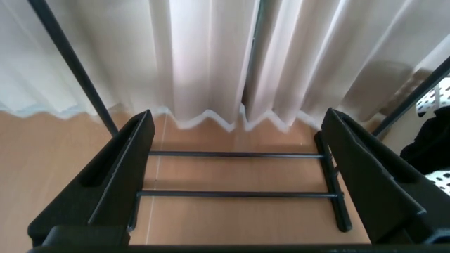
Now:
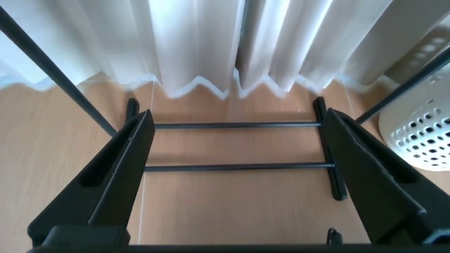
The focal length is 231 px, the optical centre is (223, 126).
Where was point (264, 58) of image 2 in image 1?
[268, 93]
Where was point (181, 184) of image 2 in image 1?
[188, 210]
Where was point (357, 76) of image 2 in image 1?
[354, 113]
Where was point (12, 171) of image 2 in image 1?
[27, 191]
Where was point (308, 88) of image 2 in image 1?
[309, 124]
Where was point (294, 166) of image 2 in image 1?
[298, 196]
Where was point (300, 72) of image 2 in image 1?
[302, 108]
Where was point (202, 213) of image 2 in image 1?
[207, 239]
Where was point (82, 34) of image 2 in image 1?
[109, 68]
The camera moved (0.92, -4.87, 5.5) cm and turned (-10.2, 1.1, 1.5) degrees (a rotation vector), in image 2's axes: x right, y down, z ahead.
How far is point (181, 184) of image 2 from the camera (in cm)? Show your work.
Match in image 1: (188, 210)
Lens distortion: small
With the camera's turn undone = (188, 210) rotated by (10.2, -1.1, -1.5) degrees = (187, 167)
Disparity in y = 167 − 184 = -17 px
Pixels from centre = 167 − 126 = 41 px
Depth = (focal length × move down − pixels from centre × move ahead) ÷ disparity = (231 × (-4.87) − 41 × 5.5) ÷ (-17) = (-1124.97 − 225.5) ÷ (-17) = -1350.47 ÷ (-17) = 79.4 cm
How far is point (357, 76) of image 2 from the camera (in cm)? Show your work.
Match in image 1: (354, 113)
Lens distortion: small
With the camera's turn undone = (354, 113) rotated by (10.2, -1.1, -1.5) degrees = (351, 68)
Disparity in y = 68 − 76 = -8 px, too small to triangulate
Estimated depth ≈ 95.4 cm
